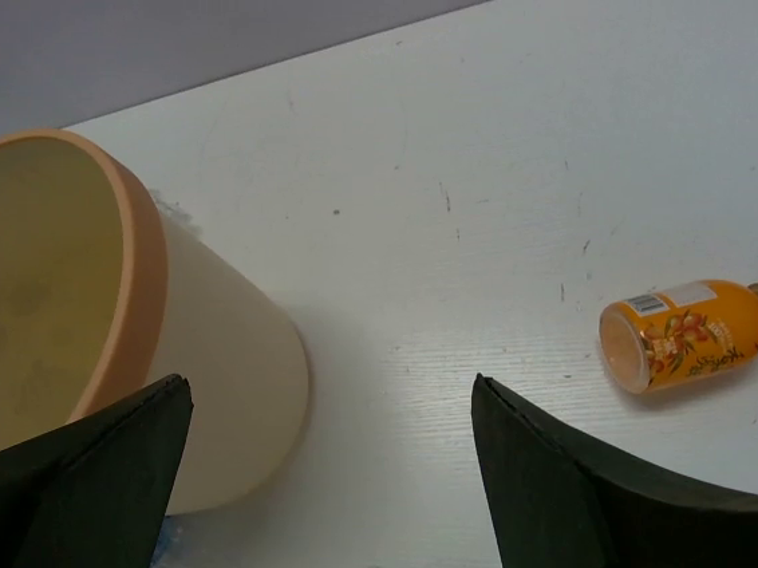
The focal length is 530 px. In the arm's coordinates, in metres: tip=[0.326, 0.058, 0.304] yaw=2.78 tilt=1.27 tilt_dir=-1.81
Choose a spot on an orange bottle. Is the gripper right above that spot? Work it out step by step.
Orange bottle: at (693, 331)
Spot straight below the gripper: (482, 477)
Offset right in the image ≈ 0.144 m
Offset up in the image ≈ 0.076 m
Image right, in the arm's axes = (cos(yaw), sin(yaw)) = (cos(2.78), sin(2.78)) = (-0.935, 0.354)
Image up, in the arm's axes = (-sin(yaw), cos(yaw)) = (-0.354, -0.935)
Move = offset right × image right + offset up × image up = 0.144 × (-0.935, 0.354) + 0.076 × (-0.354, -0.935) = (-0.162, -0.020) m
Goal = tip + move = (0.326, 0.058) + (-0.162, -0.020) = (0.164, 0.038) m
Distance to move = √((-0.162)² + (-0.020)²) = 0.163 m
Lined up (within 0.02 m)? 0.163 ≥ 0.02, so no
